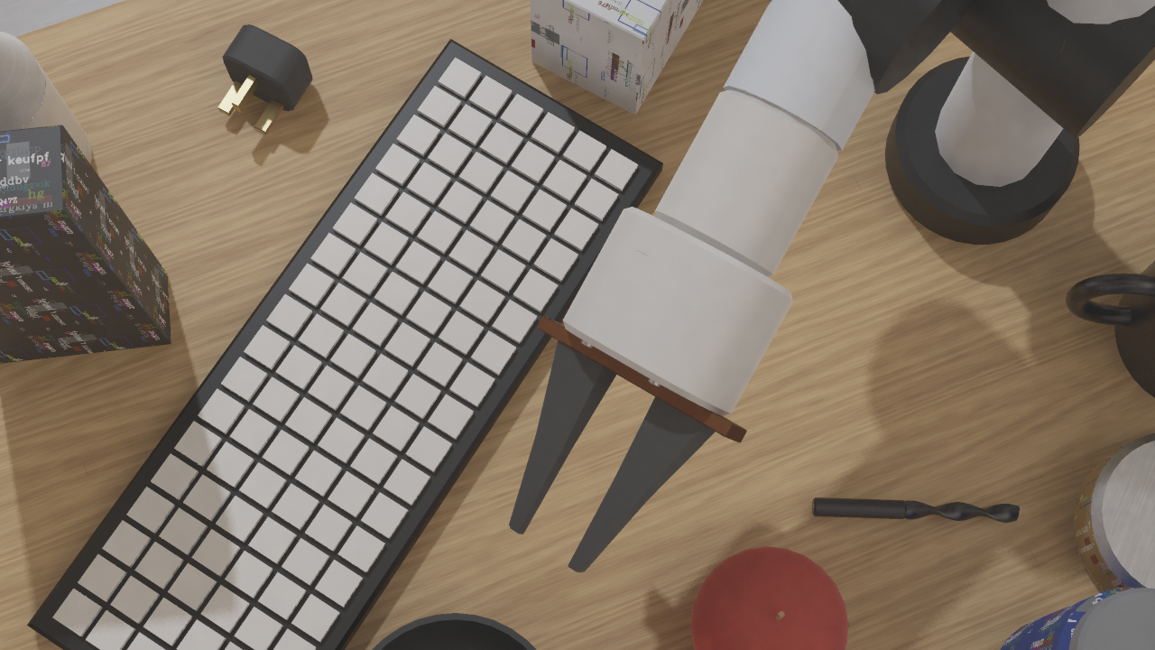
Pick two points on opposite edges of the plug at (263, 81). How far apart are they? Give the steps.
True size: about 4.2 cm
Opposite edges: (223, 60), (299, 100)
Size in the image = sqrt((299 - 223)^2 + (100 - 60)^2) = 86 px
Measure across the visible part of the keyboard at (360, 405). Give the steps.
True size: about 13.1 cm
Opposite edges: (246, 322), (459, 476)
Size in the image = sqrt((459 - 246)^2 + (476 - 322)^2) = 263 px
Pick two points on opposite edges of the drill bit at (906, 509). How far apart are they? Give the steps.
True size: about 10.0 cm
Opposite edges: (812, 506), (1017, 513)
Size in the image = sqrt((1017 - 812)^2 + (513 - 506)^2) = 205 px
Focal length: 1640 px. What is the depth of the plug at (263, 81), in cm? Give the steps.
Distance = focal length * true size / size in the image = 1640 * 4.2 / 86 = 80.1 cm
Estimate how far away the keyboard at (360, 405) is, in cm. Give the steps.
Distance = focal length * true size / size in the image = 1640 * 13.1 / 263 = 81.7 cm
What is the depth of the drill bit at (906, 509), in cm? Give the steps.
Distance = focal length * true size / size in the image = 1640 * 10.0 / 205 = 80.0 cm
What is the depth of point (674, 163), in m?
0.851
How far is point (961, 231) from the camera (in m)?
0.823
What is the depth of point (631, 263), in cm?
64.7
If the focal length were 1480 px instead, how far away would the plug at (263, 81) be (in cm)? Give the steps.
Distance = focal length * true size / size in the image = 1480 * 4.2 / 86 = 72.3 cm
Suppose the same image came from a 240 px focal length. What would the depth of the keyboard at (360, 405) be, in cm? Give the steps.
Distance = focal length * true size / size in the image = 240 * 13.1 / 263 = 12.0 cm
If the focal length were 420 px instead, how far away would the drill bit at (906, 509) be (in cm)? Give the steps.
Distance = focal length * true size / size in the image = 420 * 10.0 / 205 = 20.5 cm
